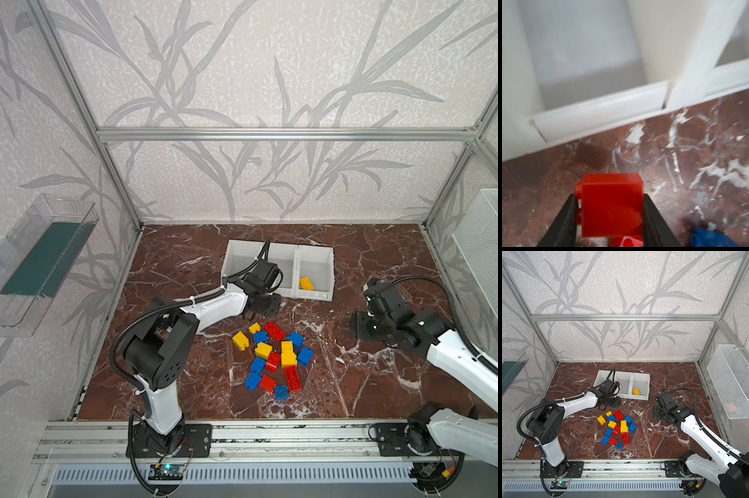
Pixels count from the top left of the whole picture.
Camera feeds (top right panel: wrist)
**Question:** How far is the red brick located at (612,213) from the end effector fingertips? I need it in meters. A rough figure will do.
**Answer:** Approx. 0.01 m.

